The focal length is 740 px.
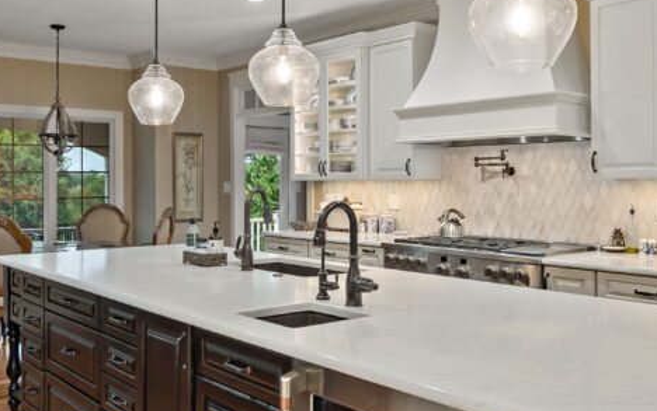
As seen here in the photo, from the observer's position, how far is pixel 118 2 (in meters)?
5.35

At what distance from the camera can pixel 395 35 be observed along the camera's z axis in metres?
5.48

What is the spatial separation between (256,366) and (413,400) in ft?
2.07

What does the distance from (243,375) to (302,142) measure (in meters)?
4.41

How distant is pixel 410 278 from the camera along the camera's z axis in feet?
10.2

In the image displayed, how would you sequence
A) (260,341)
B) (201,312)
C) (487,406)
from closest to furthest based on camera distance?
(487,406)
(260,341)
(201,312)

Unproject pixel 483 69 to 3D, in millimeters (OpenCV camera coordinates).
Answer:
(964, -855, 4634)

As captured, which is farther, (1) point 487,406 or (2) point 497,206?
(2) point 497,206

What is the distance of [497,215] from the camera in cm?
520

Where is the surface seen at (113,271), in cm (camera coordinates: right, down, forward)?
(-100, 30, 338)

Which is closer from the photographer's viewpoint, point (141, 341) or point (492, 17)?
point (492, 17)

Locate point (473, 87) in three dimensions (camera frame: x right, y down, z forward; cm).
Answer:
(91, -74, 465)

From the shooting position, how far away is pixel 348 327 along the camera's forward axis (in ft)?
6.97

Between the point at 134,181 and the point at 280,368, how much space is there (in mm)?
6149

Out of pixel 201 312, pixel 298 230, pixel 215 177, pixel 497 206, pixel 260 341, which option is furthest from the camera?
pixel 215 177

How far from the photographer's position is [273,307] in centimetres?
244

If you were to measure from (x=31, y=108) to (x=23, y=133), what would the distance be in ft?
0.86

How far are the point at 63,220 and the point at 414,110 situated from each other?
161 inches

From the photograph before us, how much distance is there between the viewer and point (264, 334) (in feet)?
6.63

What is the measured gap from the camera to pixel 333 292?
2729mm

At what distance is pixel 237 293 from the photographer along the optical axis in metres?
2.74

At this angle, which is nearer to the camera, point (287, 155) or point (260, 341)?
point (260, 341)

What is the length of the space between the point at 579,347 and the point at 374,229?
4.07 metres
